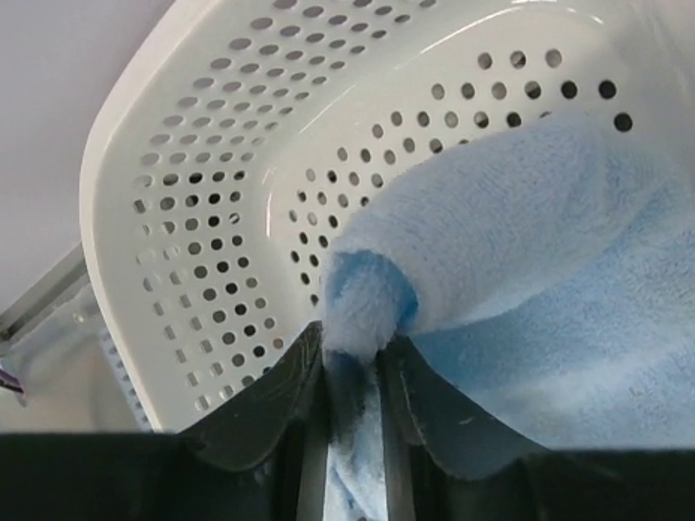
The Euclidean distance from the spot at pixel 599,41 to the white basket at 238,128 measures 0.14 meters.
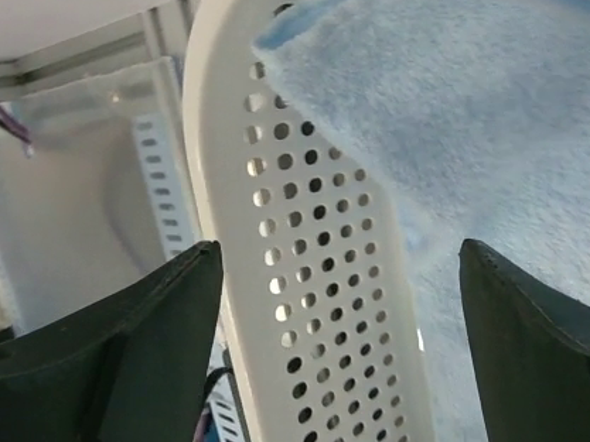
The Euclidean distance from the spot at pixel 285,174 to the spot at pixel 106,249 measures 0.29 meters.
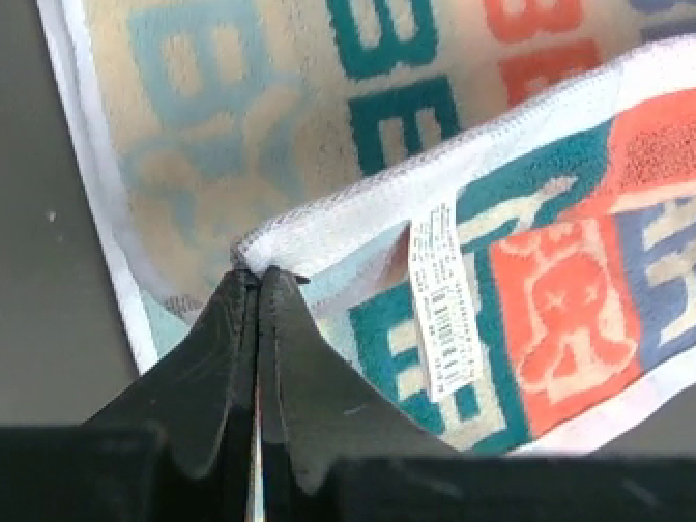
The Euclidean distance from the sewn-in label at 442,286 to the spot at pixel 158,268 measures 0.08 meters.
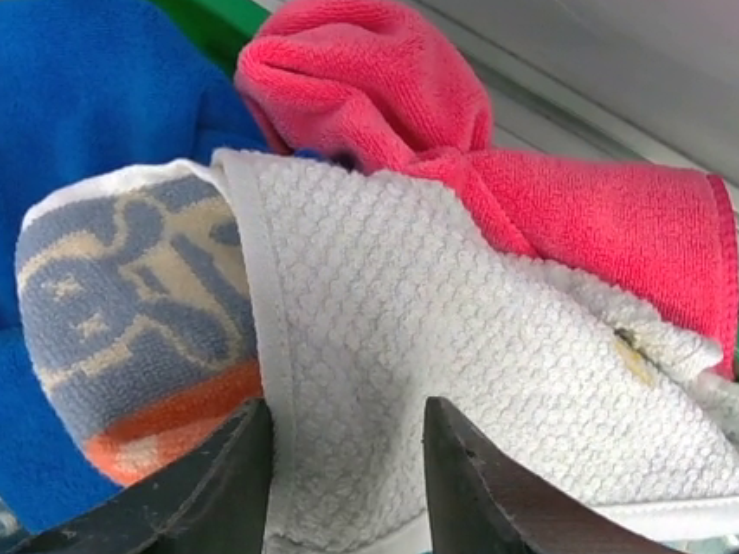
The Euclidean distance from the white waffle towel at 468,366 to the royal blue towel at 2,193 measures 0.15 meters.
